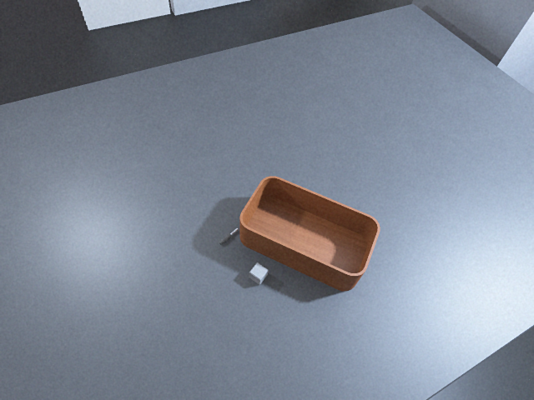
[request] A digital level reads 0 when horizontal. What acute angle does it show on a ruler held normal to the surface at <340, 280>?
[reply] 0°.
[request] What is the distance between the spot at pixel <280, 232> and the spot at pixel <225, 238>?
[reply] 10cm.
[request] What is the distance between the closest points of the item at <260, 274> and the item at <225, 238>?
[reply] 7cm.
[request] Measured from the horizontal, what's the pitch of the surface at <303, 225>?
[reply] 0°.
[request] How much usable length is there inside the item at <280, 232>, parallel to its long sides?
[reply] 21cm.
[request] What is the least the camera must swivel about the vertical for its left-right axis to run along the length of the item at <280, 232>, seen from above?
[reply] 26°.
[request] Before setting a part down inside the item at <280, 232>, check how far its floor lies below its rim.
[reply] 6cm.
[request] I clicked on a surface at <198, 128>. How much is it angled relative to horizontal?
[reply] 0°.
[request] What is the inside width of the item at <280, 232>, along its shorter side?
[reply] 11cm.
